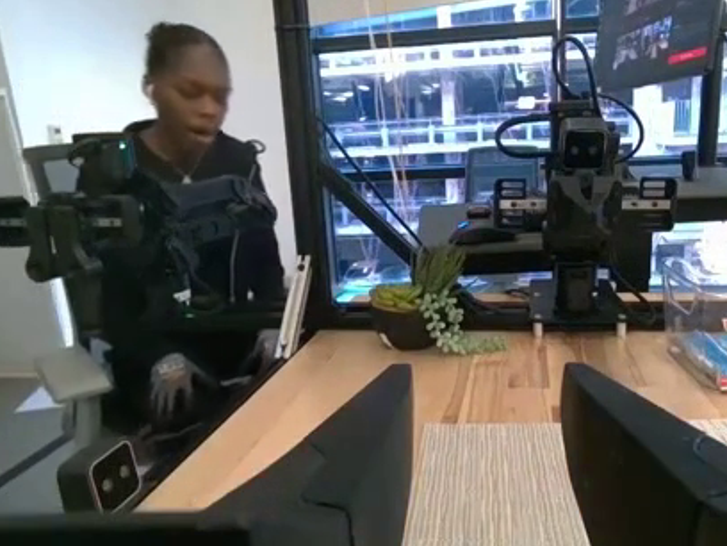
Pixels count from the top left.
[INFO] nearest pick (the spot at x=31, y=466, the spot at x=357, y=420): The spot at x=357, y=420.
[INFO] sensor-to-spot at x=453, y=366 distance: 0.665 meters.
[INFO] straight-line distance the spot at x=271, y=461 to the spot at x=177, y=484: 0.076 meters.
[INFO] larger camera distance the spot at x=271, y=461 or the spot at x=665, y=6: The spot at x=665, y=6.
[INFO] the spot at x=237, y=448 camera distance: 0.531 meters.
[INFO] the spot at x=177, y=484 camera range: 0.484 meters.
